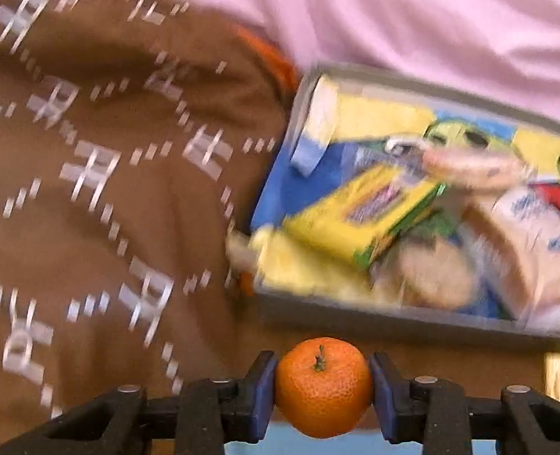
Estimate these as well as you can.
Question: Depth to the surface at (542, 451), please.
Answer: approx. 57 millimeters

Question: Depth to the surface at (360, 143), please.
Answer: approx. 336 millimeters

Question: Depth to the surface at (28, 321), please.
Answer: approx. 156 millimeters

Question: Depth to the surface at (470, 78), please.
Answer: approx. 367 millimeters

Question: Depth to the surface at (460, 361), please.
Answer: approx. 213 millimeters

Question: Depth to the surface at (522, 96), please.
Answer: approx. 366 millimeters

